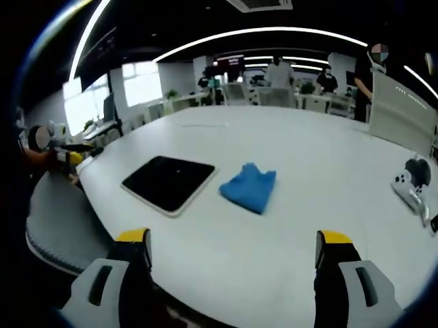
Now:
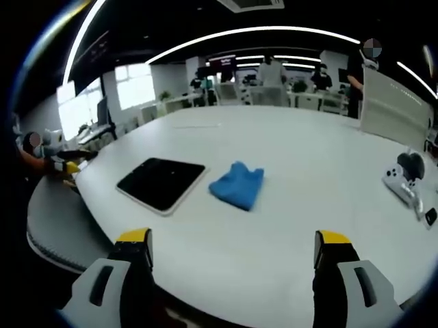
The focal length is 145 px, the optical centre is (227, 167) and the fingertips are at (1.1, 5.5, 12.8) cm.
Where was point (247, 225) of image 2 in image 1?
[256, 228]
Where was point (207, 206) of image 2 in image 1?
[217, 208]
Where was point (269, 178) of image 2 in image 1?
[281, 181]
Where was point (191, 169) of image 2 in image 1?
[199, 169]
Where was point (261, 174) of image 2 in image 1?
[273, 177]
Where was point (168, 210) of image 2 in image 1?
[175, 211]
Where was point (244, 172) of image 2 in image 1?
[255, 174]
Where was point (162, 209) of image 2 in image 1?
[170, 210]
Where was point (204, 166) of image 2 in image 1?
[213, 166]
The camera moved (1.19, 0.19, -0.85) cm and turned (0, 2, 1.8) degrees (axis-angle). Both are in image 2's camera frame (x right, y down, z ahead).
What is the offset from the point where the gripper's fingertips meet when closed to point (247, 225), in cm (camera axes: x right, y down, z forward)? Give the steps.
Match in image 1: (256, 228)
Lens distortion: small
Without the rotation = (256, 228) rotated by (0, -2, -1.8) degrees = (253, 227)
Parallax in x = 253 - 247 = 6 px, too small to triangulate
Depth by eye: about 20.8 cm
Right of the camera: about 3.1 cm
Down from the camera: about 9.0 cm
From the fingertips = (right, down, depth) - fingertips = (3.1, 9.0, 20.8) - (1.1, 5.5, 12.8) = (2.0, 3.5, 8.0) cm
If I closed now, would that point be between the fingertips? no
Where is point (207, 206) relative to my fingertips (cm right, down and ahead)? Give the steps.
Match in image 1: (217, 208)
Lens distortion: small
Without the rotation = (217, 208) rotated by (0, -2, -1.8) degrees = (213, 208)
Parallax in x = 213 - 207 = 6 px, too small to triangulate
Depth by eye: about 24.9 cm
Right of the camera: about -3.6 cm
Down from the camera: about 7.0 cm
From the fingertips = (right, down, depth) - fingertips = (-3.6, 7.0, 24.9) - (1.1, 5.5, 12.8) = (-4.7, 1.5, 12.1) cm
If I closed now, would that point be between the fingertips? no
